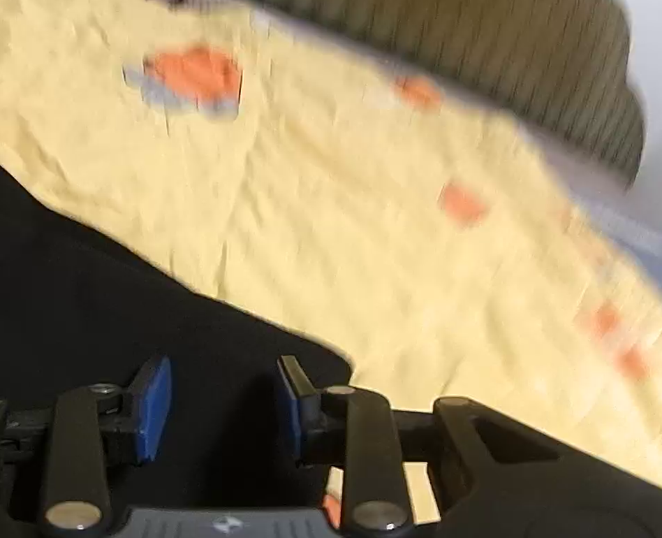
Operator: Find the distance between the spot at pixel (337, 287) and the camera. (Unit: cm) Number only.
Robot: 28
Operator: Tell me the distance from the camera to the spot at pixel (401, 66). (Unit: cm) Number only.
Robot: 140
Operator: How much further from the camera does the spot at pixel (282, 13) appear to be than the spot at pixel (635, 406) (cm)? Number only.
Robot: 86
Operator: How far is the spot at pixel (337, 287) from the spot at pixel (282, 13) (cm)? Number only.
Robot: 116
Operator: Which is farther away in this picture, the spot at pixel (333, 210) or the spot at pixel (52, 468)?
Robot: spot at pixel (333, 210)
